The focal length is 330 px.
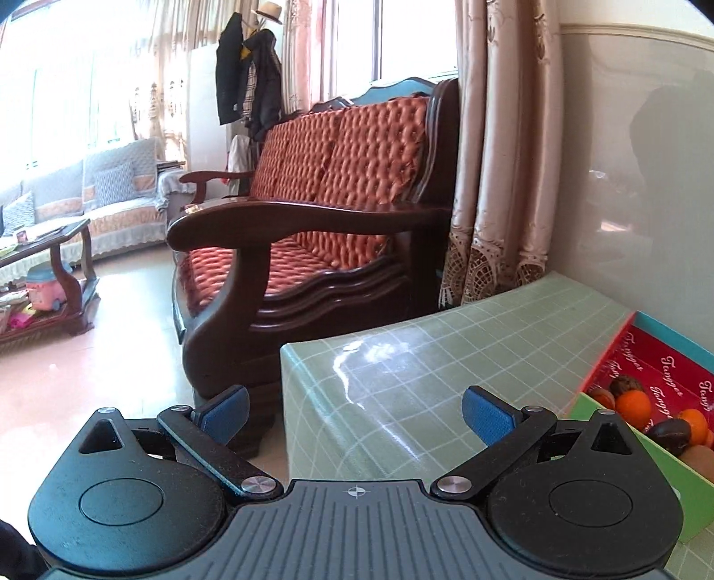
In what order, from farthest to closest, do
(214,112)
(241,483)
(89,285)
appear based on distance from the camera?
(214,112) → (89,285) → (241,483)

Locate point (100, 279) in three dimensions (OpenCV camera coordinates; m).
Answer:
(-1.622, -0.179, 1.654)

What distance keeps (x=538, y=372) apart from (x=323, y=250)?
0.855 metres

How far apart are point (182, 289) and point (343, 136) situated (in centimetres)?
71.1

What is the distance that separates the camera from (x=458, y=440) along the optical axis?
0.230 meters

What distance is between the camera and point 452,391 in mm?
281

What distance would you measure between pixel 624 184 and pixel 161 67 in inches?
145.73

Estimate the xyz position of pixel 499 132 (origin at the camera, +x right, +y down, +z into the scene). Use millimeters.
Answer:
(260, -320, 508)

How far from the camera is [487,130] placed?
1.712 ft

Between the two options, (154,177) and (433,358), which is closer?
(433,358)

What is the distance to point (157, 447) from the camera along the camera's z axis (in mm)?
80

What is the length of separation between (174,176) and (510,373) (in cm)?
250.3

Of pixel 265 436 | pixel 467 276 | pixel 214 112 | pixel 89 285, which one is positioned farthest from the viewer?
pixel 214 112

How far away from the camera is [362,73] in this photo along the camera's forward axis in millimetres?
1242

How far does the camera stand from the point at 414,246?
2.404 feet

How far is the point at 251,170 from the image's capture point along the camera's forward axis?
2.022 m

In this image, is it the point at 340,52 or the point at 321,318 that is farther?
the point at 340,52

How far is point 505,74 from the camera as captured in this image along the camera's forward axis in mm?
454

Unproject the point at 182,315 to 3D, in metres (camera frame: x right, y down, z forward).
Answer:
(-0.375, 0.016, 0.652)

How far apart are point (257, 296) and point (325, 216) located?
190 millimetres

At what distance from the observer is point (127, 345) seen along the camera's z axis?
109.1 cm

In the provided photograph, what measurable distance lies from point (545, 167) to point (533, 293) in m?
0.259

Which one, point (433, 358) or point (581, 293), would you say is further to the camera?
point (581, 293)
